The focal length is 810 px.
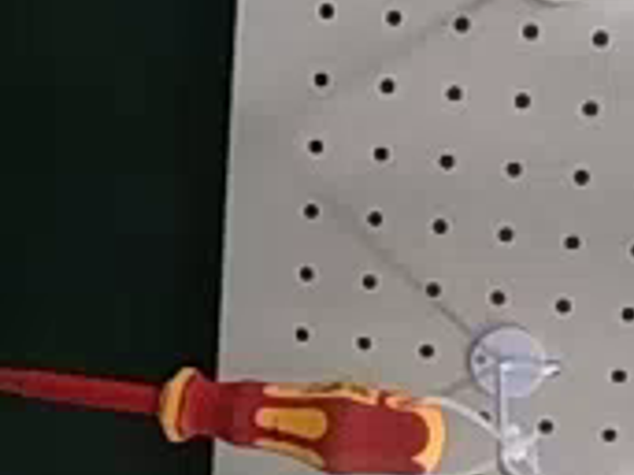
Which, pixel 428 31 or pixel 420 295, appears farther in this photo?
pixel 420 295

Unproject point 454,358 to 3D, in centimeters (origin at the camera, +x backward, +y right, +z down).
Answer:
(-36.2, 6.3, 5.5)

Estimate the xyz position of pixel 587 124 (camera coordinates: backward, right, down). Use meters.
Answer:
(-0.327, 0.114, -0.048)

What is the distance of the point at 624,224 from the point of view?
1.090 feet

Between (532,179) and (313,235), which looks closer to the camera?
(532,179)

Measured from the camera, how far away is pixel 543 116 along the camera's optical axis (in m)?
0.33

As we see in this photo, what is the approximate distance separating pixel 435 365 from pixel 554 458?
0.07 m

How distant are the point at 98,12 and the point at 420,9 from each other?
5.93 inches

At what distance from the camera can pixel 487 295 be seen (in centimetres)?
35.2

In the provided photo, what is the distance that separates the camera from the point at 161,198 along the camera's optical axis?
1.296 ft

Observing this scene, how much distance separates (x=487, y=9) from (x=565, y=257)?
0.367 ft

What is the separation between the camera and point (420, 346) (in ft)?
1.20

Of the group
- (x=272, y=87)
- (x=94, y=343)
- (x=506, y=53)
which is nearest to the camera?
(x=506, y=53)

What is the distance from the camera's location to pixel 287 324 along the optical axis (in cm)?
37.7

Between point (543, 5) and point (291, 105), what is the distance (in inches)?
4.55

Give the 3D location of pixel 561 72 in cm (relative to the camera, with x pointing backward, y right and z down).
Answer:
(-32.5, 10.2, -6.9)

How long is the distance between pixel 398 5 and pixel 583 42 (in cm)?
7.9

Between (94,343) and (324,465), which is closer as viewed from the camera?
(324,465)

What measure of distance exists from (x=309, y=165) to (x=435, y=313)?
8.7 centimetres

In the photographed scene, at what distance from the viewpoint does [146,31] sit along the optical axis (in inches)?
14.91

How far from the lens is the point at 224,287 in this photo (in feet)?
1.25

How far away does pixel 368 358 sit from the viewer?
37.1 centimetres

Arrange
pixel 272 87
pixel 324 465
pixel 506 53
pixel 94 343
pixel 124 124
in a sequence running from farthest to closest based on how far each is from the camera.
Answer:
pixel 94 343 > pixel 124 124 > pixel 272 87 > pixel 506 53 > pixel 324 465
